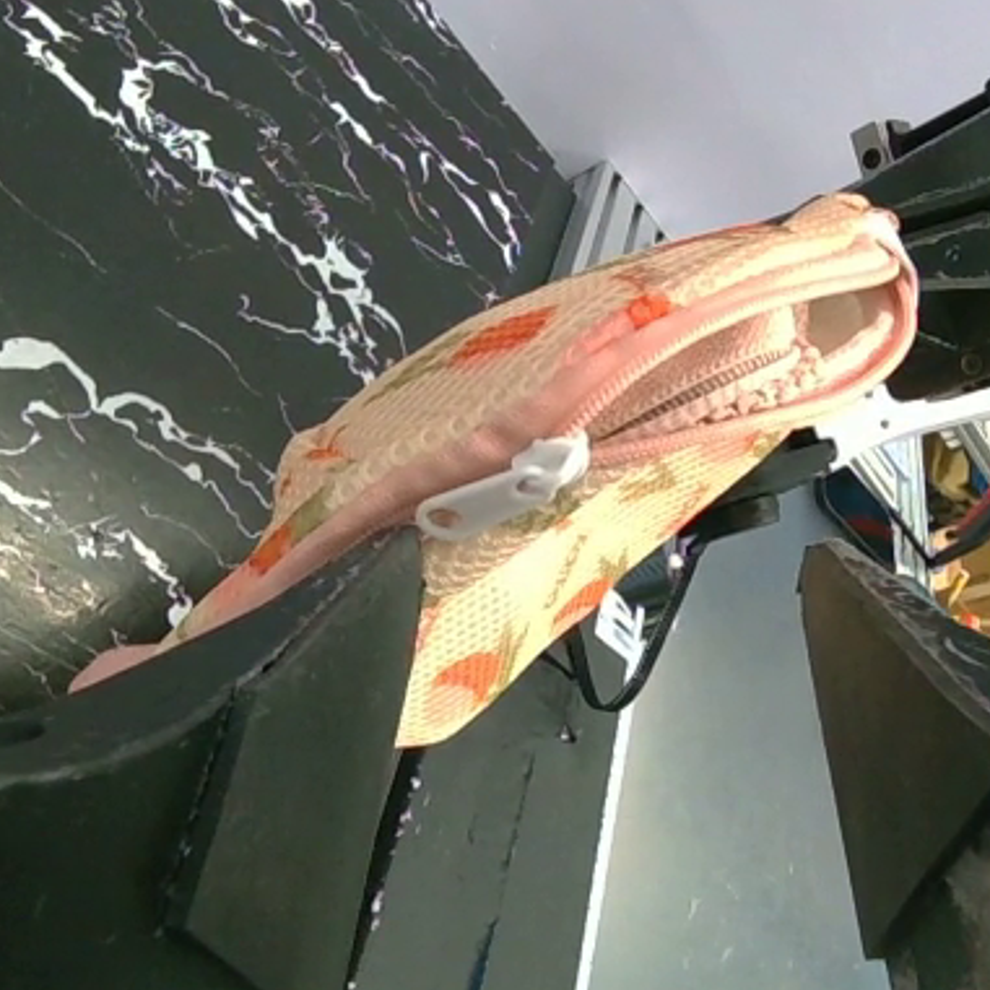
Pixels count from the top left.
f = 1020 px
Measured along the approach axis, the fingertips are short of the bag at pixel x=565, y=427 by 1.2cm.
